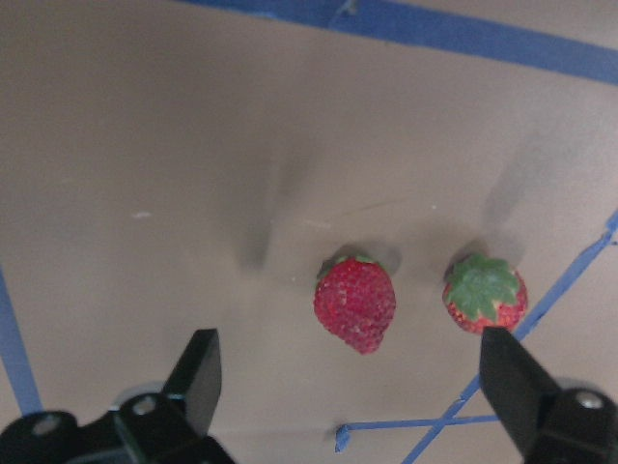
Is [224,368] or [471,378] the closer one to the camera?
[224,368]

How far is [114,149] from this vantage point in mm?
131

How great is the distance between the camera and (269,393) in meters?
0.24

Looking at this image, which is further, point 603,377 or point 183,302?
point 603,377

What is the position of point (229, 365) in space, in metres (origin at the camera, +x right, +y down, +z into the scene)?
(-0.041, 0.064, 0.214)

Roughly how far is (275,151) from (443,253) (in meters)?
0.09

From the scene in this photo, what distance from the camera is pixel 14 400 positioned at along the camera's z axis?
0.674ft

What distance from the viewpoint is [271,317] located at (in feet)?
0.64

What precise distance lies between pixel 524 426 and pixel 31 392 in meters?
0.20

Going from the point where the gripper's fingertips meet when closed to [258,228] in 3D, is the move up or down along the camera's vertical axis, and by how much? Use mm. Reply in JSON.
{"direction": "up", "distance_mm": 40}

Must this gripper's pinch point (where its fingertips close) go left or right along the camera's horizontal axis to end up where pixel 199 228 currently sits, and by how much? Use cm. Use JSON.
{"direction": "left", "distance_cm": 5.2}

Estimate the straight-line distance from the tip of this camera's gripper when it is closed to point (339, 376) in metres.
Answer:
0.09

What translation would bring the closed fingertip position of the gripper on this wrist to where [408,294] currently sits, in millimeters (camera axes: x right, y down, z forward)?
(29, -11, 40)

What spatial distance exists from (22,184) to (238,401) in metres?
0.15

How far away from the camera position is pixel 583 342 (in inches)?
10.11

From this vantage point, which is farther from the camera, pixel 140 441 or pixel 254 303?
pixel 254 303

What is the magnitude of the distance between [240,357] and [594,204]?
0.17 meters

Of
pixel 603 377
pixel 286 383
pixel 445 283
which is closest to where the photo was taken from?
pixel 445 283

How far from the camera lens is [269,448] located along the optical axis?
28.4 centimetres

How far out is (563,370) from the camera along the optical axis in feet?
0.91

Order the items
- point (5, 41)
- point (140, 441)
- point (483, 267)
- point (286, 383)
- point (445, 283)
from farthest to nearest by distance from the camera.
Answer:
point (286, 383) > point (445, 283) > point (483, 267) > point (5, 41) > point (140, 441)

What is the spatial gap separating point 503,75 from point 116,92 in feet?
0.36

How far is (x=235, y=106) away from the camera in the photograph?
128 millimetres

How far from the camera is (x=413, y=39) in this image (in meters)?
0.12

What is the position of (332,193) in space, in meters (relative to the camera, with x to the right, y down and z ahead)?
(0.005, -0.013, 0.155)

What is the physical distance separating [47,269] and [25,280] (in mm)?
10

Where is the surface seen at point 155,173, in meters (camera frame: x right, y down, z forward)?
(-0.049, -0.018, 0.138)
